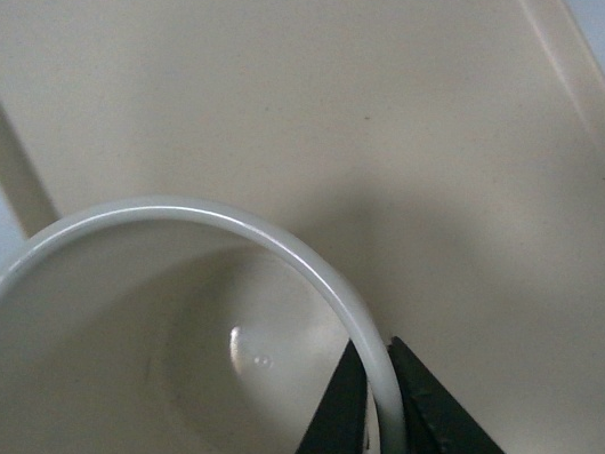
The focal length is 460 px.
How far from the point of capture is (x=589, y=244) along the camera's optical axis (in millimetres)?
179

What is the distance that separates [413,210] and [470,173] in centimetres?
2.8

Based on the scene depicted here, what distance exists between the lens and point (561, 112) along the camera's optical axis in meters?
0.183

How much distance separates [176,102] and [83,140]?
4.1cm

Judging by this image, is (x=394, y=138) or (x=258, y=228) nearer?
(x=258, y=228)

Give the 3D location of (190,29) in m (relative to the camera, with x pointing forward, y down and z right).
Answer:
(0.192, -0.082, -0.046)

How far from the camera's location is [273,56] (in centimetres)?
19.0

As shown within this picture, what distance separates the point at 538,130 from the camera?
183mm

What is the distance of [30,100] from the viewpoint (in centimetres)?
19.1

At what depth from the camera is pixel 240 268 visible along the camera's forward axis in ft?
0.538

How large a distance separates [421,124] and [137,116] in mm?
116

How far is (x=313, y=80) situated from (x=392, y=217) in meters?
0.065

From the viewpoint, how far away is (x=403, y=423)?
79 millimetres

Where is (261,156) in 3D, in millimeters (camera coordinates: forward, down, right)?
(187, -29, -16)

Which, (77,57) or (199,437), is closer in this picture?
(199,437)

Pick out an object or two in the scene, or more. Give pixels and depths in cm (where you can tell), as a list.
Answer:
- plate [297, 92]: 18.8 cm
- mug [126, 355]

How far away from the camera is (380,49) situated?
0.618 ft
